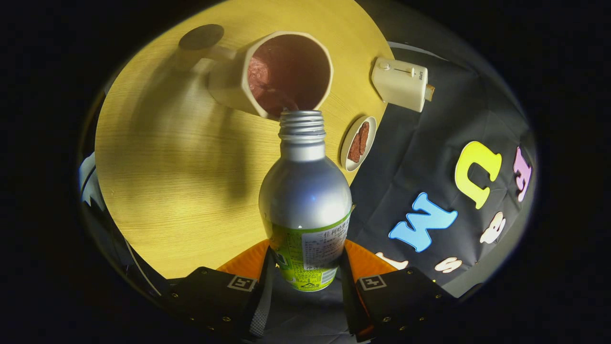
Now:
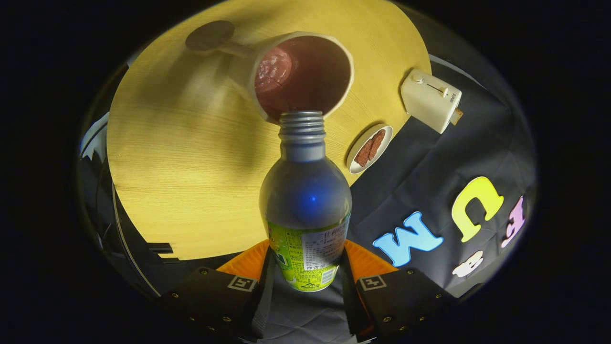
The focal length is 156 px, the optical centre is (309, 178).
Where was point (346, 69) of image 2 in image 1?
[325, 64]
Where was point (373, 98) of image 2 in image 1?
[349, 93]
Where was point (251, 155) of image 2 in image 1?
[245, 171]
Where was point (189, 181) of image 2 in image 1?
[190, 210]
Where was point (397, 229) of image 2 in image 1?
[408, 215]
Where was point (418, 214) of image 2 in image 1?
[424, 194]
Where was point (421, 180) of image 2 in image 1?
[416, 162]
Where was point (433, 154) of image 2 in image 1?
[419, 134]
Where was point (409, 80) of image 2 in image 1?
[377, 68]
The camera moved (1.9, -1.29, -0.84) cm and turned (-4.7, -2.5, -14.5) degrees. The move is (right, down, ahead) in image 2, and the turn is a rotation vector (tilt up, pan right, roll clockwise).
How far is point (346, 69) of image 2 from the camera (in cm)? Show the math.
Match in image 1: (325, 64)
Lens distortion: too large to triangulate
Depth by eye ~ 10.9 cm
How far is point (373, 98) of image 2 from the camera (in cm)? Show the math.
Match in image 1: (349, 93)
Lens distortion: too large to triangulate
Depth by eye ~ 31.9 cm
